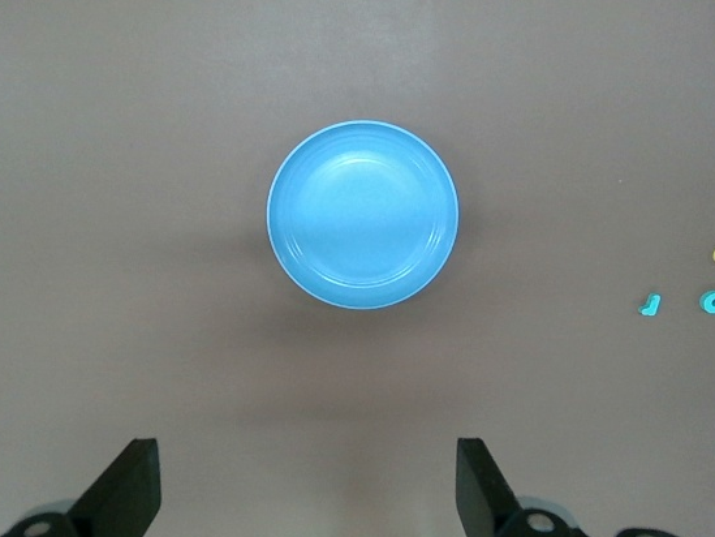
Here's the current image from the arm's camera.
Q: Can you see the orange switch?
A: no
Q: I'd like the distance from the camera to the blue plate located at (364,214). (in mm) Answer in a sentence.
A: From the viewpoint of this photo, the blue plate located at (364,214) is 537 mm away.
